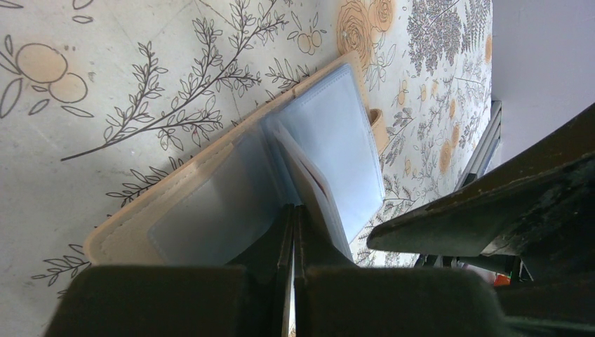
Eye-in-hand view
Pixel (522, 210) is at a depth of 11.4 cm.
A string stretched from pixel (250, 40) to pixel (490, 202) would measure 11.2 cm.
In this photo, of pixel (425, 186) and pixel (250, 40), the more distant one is pixel (425, 186).
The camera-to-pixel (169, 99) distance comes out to 10.2 cm.
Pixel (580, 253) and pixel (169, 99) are 16.5 cm apart.
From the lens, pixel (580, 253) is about 11.7 cm away.
